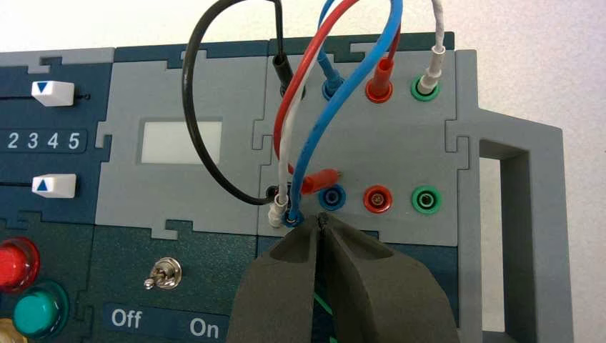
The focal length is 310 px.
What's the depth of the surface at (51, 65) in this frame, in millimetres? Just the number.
196
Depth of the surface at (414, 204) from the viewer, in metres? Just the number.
0.148
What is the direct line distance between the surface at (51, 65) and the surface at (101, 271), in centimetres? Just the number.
13.7
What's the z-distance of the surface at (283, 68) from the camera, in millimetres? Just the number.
137
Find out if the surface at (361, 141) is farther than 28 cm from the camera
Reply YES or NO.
NO
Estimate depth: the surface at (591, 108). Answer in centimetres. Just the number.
22.1
